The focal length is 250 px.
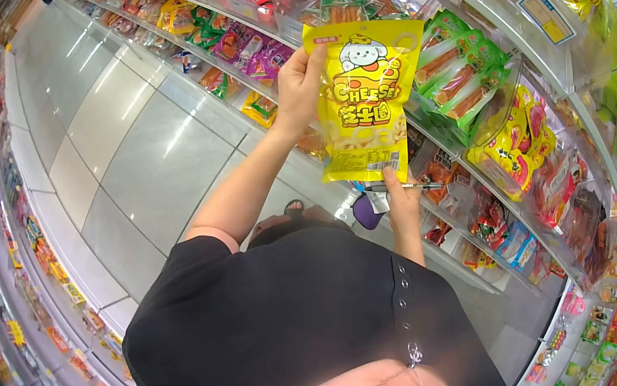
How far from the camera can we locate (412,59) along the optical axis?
0.27 m

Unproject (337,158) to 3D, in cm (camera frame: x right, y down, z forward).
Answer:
(4.2, -5.0, 36.6)

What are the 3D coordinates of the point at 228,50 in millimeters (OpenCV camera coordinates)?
(-268, -450, 684)

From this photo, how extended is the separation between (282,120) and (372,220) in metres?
0.36

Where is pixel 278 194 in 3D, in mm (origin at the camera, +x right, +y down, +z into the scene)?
(-159, 8, 1336)

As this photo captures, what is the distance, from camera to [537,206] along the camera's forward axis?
1.454 ft

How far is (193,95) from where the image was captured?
1.33 m

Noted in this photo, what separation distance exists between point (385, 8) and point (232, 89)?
719 millimetres

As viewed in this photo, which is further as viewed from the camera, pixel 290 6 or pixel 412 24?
pixel 290 6

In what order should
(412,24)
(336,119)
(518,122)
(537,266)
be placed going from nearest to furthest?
1. (412,24)
2. (336,119)
3. (518,122)
4. (537,266)

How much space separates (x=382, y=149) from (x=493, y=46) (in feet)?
1.44

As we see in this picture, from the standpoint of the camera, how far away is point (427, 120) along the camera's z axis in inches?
17.66

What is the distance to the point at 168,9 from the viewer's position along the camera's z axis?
692 millimetres

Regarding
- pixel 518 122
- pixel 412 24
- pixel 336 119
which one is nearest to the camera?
pixel 412 24

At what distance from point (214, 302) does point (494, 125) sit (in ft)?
1.90

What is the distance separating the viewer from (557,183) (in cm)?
42.1

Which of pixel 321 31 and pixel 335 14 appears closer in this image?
pixel 321 31

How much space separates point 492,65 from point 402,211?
44.3 centimetres

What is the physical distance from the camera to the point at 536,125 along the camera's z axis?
0.39 meters

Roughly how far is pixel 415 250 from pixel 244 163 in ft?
1.01

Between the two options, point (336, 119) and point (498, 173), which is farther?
point (498, 173)

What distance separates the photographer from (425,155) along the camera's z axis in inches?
29.96

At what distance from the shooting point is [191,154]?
139.7cm
